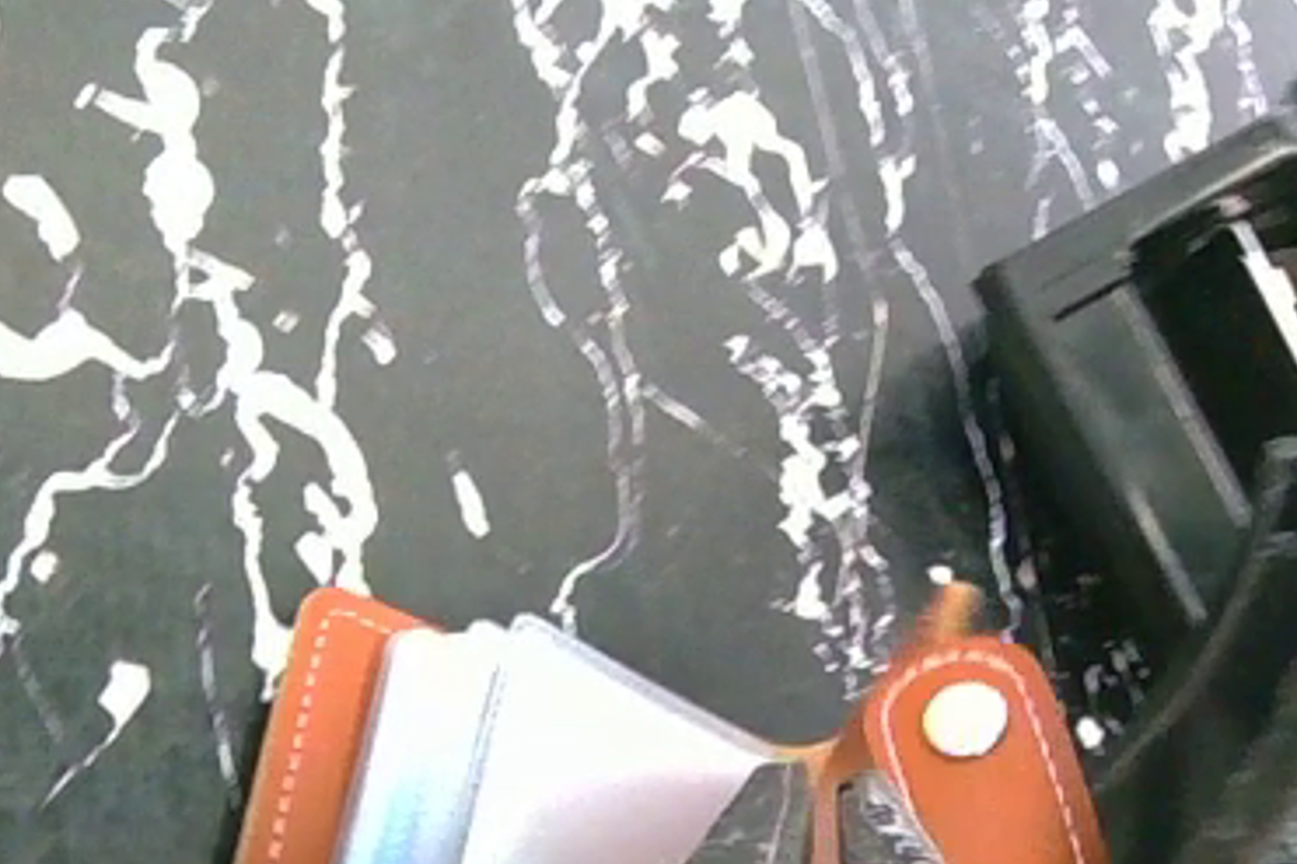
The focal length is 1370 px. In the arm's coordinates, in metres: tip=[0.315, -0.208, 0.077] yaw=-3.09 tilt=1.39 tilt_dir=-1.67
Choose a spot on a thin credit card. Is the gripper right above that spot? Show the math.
Thin credit card: at (400, 851)
Where the gripper would land: (819, 805)
Gap right in the image ≈ -0.023 m
Gap up in the image ≈ 0.005 m (measured parallel to the ground, though from here the point appears below the landing spot)
Image right, in the arm's axes = (cos(yaw), sin(yaw)) = (cos(-3.09), sin(-3.09)) = (-0.999, -0.052)
Image up, in the arm's axes = (-sin(yaw), cos(yaw)) = (0.052, -0.999)
Move = gap right × image right + gap up × image up = -0.023 × (-0.999, -0.052) + 0.005 × (0.052, -0.999) = (0.023, -0.004) m
Target = tip + move = (0.315, -0.208) + (0.023, -0.004) = (0.338, -0.212) m
Distance to move = √(0.023² + (-0.004)²) = 0.023 m
Lined up (within 0.02 m)? 0.023 ≥ 0.02, so no
